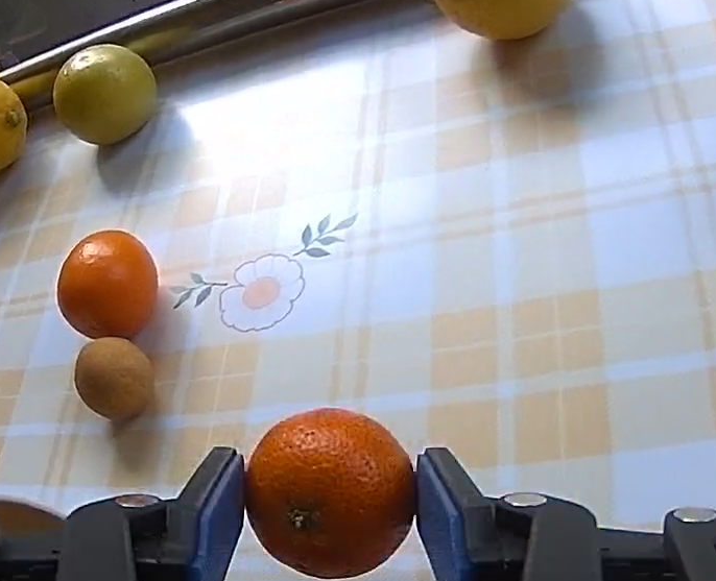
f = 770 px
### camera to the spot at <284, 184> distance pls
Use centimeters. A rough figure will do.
I'd say 28 centimeters.

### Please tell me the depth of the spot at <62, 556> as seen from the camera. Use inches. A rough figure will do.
3 inches or so.

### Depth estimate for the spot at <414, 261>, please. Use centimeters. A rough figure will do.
It's 24 centimeters away.

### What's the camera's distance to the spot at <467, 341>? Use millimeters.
Somewhere near 216 millimeters.

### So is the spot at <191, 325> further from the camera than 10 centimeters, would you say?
yes

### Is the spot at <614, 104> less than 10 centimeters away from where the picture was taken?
no

